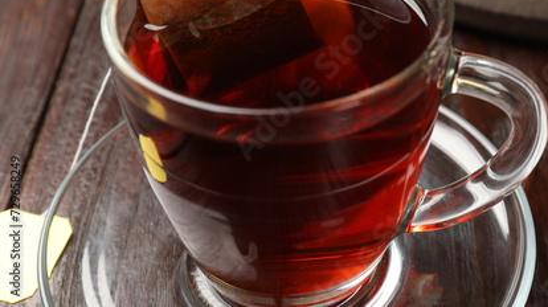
Out of the cup rim and the glass cup handle, the one further from the camera is the glass cup handle.
For the glass cup handle, the width is 3cm.
A string stretched from the cup rim at [305, 109] to the glass cup handle at [506, 159] would measure 7cm.
